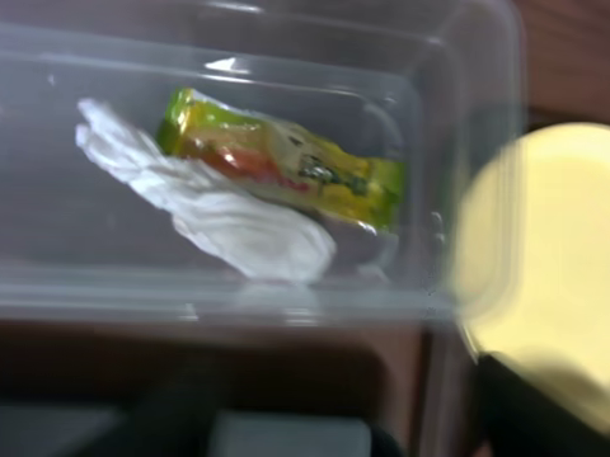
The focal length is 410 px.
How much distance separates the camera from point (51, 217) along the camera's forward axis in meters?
0.233

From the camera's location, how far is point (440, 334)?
0.244m

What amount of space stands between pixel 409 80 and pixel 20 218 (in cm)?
23.5

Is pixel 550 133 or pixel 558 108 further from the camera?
pixel 558 108

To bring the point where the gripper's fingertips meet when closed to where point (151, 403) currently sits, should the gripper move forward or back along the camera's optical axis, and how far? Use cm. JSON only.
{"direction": "back", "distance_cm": 1.8}

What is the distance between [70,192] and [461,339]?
239mm

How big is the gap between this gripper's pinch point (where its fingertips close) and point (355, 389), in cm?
15.6

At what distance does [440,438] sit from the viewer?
0.781 ft

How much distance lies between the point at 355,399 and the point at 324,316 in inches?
2.01

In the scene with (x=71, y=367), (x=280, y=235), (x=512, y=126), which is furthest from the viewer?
(x=512, y=126)

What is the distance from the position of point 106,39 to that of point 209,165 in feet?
0.335

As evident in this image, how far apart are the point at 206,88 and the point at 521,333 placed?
24.0cm

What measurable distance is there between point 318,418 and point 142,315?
0.373 feet

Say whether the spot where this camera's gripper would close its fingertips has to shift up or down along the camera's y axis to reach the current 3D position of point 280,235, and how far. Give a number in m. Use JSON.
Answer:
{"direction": "up", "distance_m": 0.030}

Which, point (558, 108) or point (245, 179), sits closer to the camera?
point (245, 179)

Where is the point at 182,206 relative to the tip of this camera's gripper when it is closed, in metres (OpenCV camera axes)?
(-0.068, -0.045, 0.115)

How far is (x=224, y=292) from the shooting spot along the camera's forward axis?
236 mm

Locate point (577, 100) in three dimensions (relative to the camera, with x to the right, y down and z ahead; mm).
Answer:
(186, -87, 264)

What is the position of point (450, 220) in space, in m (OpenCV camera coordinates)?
(0.086, -0.005, 0.237)

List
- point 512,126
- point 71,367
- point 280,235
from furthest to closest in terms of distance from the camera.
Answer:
point 512,126
point 71,367
point 280,235

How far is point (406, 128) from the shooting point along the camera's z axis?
24.9 centimetres

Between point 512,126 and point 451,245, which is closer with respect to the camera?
point 451,245

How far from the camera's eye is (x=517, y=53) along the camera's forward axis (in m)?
0.264

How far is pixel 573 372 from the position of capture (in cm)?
24.5

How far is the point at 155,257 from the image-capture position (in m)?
0.233

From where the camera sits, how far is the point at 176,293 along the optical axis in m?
0.235

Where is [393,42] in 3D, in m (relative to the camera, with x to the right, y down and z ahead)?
(0.056, -0.118, 0.257)
